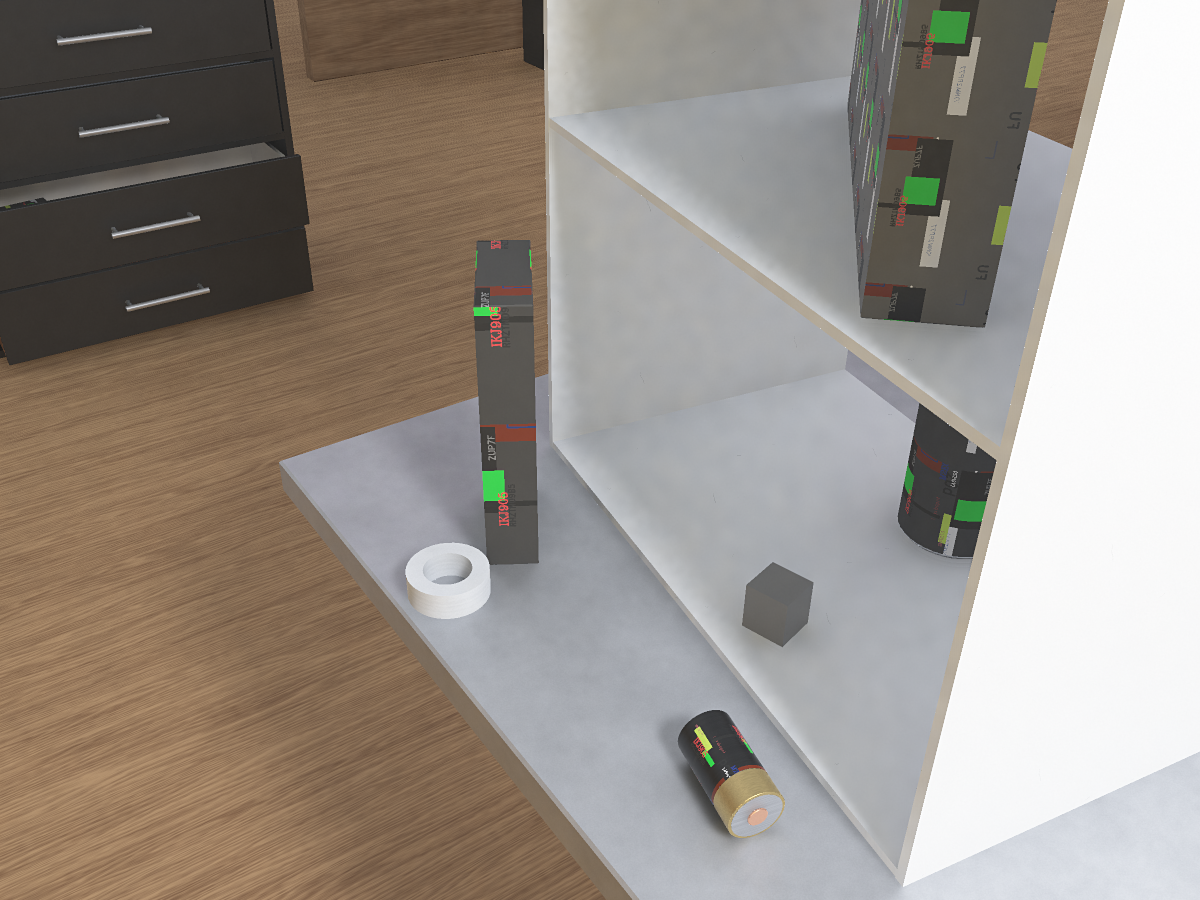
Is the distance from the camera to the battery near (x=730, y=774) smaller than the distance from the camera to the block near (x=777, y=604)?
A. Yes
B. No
A. Yes
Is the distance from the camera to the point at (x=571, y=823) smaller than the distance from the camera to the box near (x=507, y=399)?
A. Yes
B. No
A. Yes
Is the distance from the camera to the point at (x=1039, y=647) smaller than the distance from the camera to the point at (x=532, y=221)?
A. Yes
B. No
A. Yes
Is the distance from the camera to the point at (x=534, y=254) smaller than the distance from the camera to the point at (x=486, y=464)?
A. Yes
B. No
B. No
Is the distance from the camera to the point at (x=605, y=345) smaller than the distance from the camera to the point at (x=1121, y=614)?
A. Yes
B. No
B. No
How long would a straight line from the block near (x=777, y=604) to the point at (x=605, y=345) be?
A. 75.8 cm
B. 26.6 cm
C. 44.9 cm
B. 26.6 cm
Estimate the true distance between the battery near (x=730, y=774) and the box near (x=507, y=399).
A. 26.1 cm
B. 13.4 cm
A. 26.1 cm
